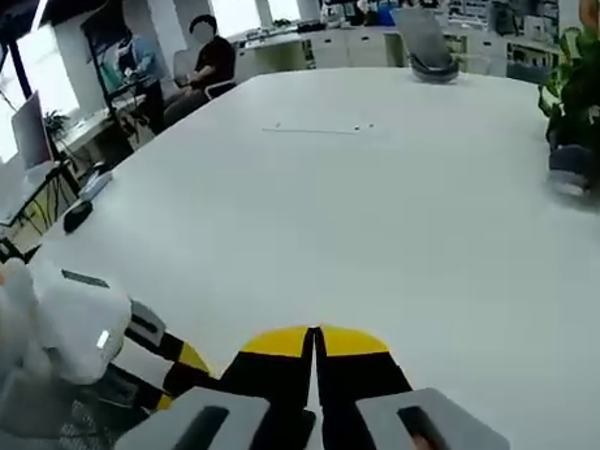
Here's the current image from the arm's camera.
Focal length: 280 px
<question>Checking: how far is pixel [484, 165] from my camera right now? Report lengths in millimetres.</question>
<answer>roughly 375 millimetres</answer>
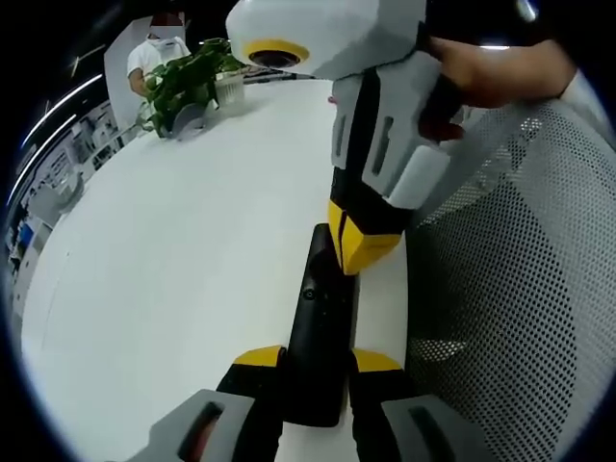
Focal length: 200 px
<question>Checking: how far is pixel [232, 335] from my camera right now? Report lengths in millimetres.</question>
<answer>roughly 128 millimetres</answer>
